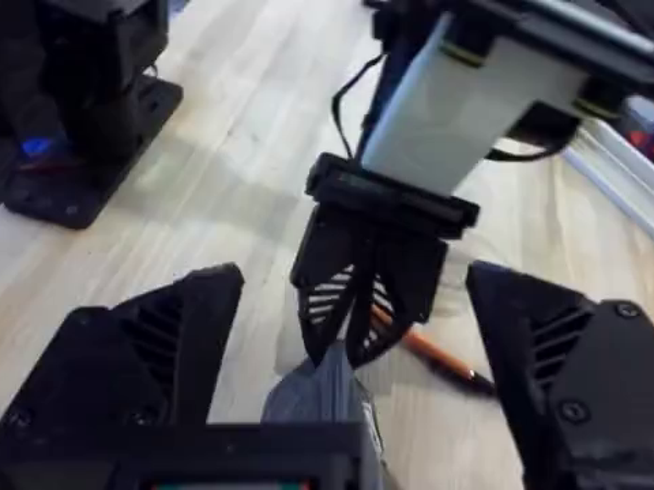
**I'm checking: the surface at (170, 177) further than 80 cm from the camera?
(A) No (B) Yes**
A

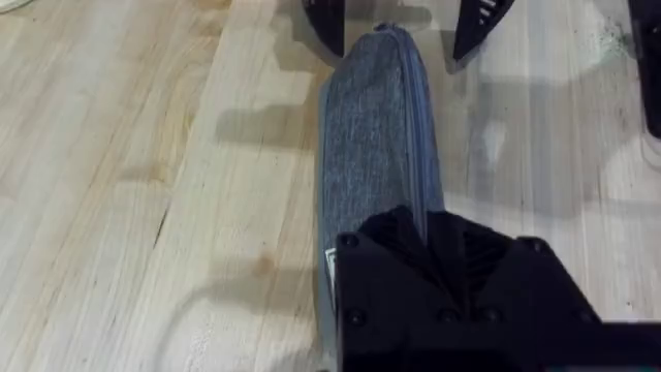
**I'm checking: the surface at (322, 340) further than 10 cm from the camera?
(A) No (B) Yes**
B

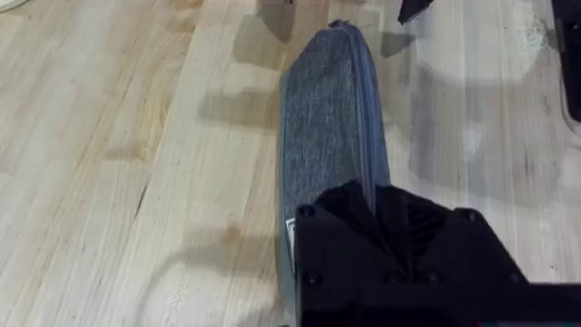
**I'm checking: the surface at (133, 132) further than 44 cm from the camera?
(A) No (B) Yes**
A

